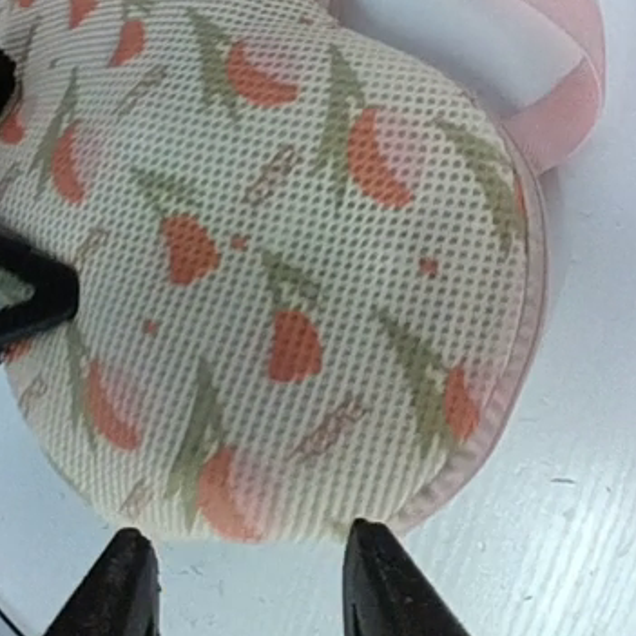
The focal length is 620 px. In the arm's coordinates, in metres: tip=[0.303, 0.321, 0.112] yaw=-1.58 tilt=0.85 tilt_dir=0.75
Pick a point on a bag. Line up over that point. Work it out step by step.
Bag: pixel (294, 220)
Where the gripper would land: (418, 464)
Error right in the image ~ -0.032 m
Error up in the image ~ 0.066 m
Image right, in the arm's axes = (cos(yaw), sin(yaw)) = (cos(-1.58), sin(-1.58)) = (-0.009, -1.000)
Image up, in the arm's axes = (-sin(yaw), cos(yaw)) = (1.000, -0.009)
Move = error right * image right + error up * image up = -0.032 * (-0.009, -1.000) + 0.066 * (1.000, -0.009) = (0.066, 0.031) m
New position = tip + move = (0.303, 0.321) + (0.066, 0.031) = (0.369, 0.352) m
Distance to move = sqrt(0.066**2 + 0.031**2) = 0.073 m
Already lined up (within 0.02 m)? 0.073 >= 0.02, so no
